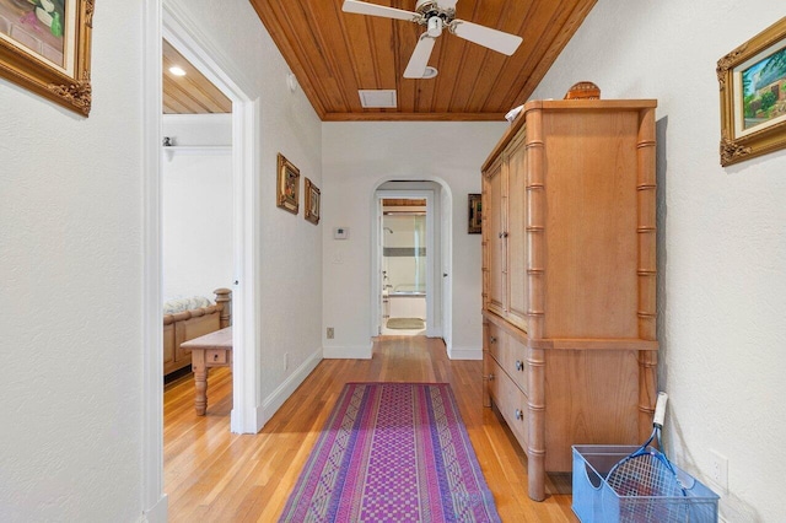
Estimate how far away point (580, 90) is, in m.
1.613
